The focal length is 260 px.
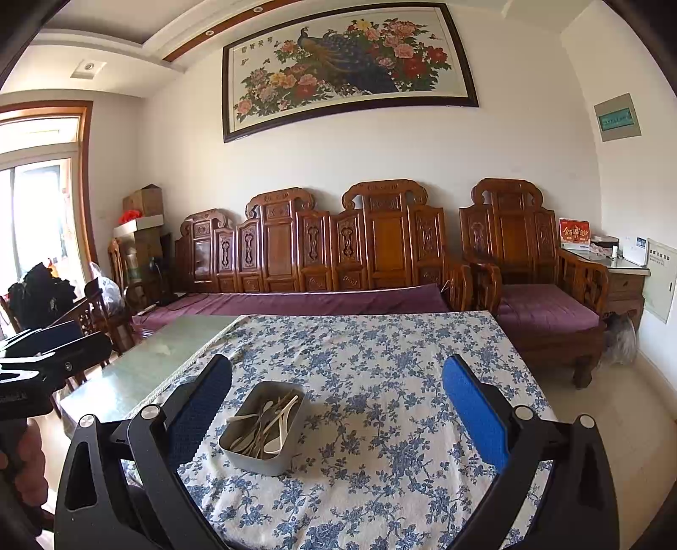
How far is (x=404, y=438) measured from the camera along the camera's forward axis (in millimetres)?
410

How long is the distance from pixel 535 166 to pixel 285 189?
1710mm

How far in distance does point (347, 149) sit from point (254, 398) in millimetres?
1515

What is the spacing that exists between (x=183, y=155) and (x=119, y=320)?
1.461 metres

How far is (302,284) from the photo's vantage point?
168.2 cm

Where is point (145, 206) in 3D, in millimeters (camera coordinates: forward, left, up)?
(1760, 1685, 697)

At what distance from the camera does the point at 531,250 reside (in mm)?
1280

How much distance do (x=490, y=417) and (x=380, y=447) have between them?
0.411 meters

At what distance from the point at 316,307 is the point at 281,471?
1039 millimetres

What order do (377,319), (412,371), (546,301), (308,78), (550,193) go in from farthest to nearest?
(308,78), (550,193), (546,301), (377,319), (412,371)

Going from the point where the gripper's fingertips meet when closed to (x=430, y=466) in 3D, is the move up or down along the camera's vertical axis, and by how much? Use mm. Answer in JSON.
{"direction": "down", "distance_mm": 264}

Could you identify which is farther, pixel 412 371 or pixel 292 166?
pixel 292 166

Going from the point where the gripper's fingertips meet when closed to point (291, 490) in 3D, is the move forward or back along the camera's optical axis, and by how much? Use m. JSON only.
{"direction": "forward", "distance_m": 0.192}

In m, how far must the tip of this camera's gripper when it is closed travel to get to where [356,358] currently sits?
0.589

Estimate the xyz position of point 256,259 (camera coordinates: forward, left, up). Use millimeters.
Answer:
(1760, 561, 181)

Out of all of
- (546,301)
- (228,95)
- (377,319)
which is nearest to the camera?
(377,319)

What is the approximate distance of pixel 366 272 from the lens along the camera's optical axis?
157.2 cm

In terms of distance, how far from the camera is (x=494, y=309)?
91.3 cm

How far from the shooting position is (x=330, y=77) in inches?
52.82

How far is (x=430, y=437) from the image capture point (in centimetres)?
39.9

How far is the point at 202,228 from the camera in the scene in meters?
1.867

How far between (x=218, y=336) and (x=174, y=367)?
8.92 inches

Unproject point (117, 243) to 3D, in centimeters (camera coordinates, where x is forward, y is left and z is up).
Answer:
(153.5, 177.9, 33.7)

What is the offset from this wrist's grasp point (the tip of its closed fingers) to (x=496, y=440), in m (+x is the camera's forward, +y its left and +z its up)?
(-0.067, -0.051, -0.014)

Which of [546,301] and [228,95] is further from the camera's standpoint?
[228,95]

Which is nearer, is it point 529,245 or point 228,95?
point 529,245

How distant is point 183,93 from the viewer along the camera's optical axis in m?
1.587
